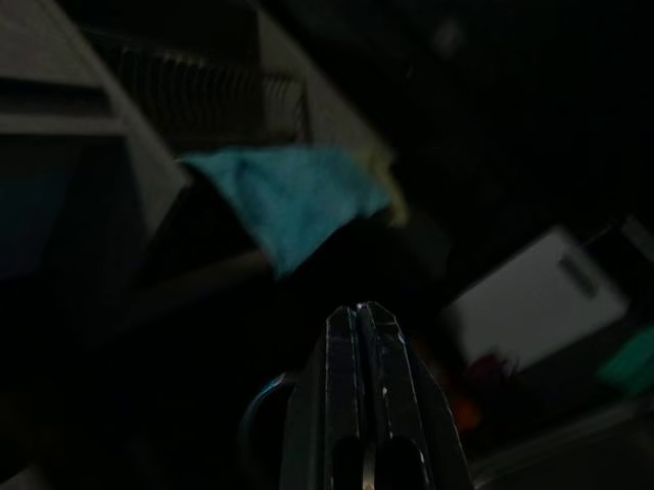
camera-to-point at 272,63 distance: 93.8 centimetres.
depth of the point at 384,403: 7.3 centimetres.
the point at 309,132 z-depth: 94.8 centimetres.
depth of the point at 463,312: 95.3 centimetres.
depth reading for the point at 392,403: 7.3 centimetres.
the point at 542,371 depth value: 81.7 centimetres.
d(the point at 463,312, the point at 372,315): 91.6 centimetres.
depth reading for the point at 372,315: 9.8 centimetres.
